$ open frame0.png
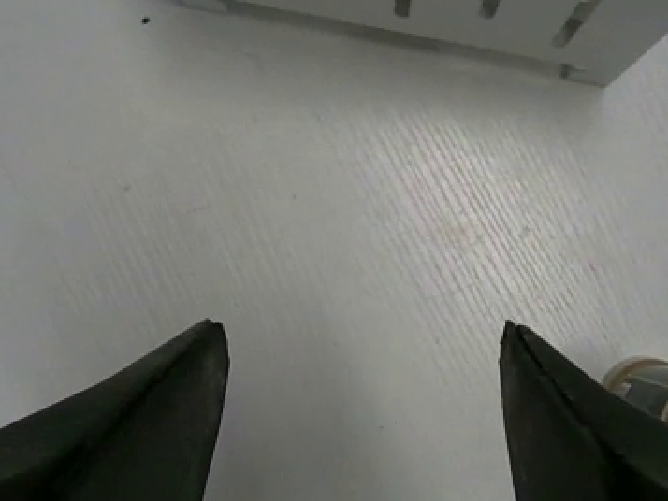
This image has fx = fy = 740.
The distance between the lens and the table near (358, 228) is 316 mm.
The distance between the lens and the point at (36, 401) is 319 mm.
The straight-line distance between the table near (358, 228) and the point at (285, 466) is 106 mm.
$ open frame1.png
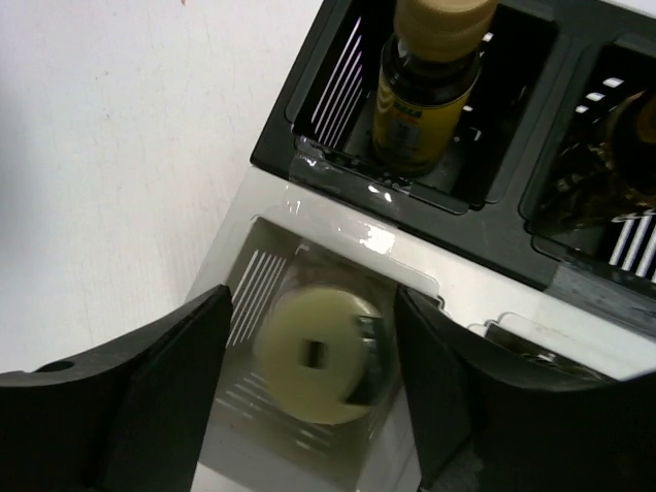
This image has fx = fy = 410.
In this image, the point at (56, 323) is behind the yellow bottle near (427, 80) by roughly 147 mm.
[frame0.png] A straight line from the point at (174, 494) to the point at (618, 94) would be 269 mm long.
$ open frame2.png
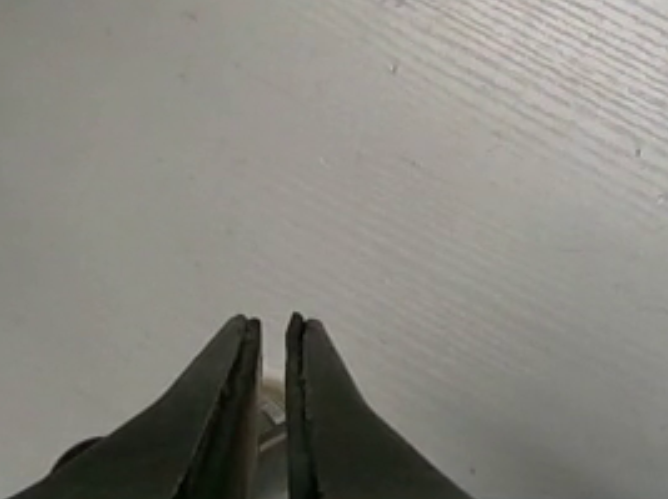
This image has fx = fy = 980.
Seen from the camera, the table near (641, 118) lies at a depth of 301 mm.
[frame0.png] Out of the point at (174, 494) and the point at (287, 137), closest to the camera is the point at (174, 494).
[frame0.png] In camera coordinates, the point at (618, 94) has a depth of 314 mm.
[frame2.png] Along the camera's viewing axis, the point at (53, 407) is 367 mm out.
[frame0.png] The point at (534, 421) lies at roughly 116 mm from the camera.
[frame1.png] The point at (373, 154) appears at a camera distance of 245 mm.
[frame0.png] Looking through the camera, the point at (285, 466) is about 312 mm away.
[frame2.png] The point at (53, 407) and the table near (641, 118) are 233 mm apart.
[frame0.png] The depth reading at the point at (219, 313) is 317 mm.
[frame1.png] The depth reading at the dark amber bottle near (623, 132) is 130 mm.
